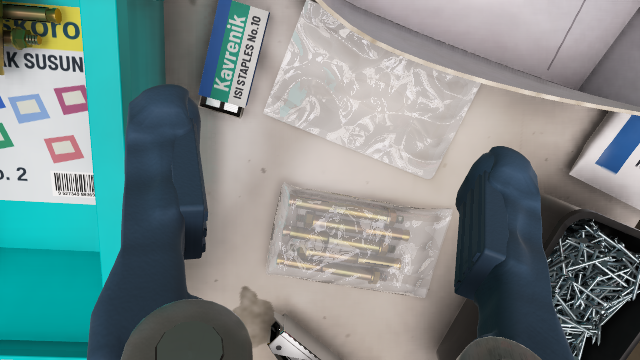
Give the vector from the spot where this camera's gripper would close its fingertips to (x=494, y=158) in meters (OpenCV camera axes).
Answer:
(0.040, 0.003, -0.007)

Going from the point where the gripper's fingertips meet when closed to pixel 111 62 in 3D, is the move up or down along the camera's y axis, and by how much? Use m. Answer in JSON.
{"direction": "up", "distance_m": 0.033}

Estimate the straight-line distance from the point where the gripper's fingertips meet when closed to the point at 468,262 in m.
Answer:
0.046

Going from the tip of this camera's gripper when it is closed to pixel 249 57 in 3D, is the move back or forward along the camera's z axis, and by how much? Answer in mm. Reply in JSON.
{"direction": "forward", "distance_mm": 134}

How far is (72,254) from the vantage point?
0.975ft

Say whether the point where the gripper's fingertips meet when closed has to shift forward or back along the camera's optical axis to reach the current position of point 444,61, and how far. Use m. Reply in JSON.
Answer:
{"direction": "forward", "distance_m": 0.087}

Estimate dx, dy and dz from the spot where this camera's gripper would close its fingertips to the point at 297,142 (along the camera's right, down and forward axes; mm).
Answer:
(-19, -15, 164)

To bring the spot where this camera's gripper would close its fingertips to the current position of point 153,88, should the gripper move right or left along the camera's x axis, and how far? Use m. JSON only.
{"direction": "left", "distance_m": 0.043}

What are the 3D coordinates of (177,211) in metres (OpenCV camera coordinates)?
(-0.027, 0.006, 0.083)

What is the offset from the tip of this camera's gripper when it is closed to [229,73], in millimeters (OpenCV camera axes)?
(-57, -53, 136)

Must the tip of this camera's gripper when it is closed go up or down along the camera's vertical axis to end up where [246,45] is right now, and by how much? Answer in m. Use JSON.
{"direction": "up", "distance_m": 0.068}

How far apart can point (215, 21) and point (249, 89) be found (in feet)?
0.136

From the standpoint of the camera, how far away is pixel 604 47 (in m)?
0.276

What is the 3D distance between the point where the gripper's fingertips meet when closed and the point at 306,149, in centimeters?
16.7

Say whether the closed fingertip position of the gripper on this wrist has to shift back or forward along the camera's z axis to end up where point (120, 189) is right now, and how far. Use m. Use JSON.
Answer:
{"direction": "forward", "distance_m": 0.049}

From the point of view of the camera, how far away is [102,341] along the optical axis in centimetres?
6.3

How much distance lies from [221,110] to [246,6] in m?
0.062

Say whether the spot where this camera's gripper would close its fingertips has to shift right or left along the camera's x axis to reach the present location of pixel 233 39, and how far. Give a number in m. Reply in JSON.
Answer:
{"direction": "left", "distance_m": 0.054}

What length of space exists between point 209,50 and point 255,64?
0.027 m

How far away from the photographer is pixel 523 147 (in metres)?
0.295
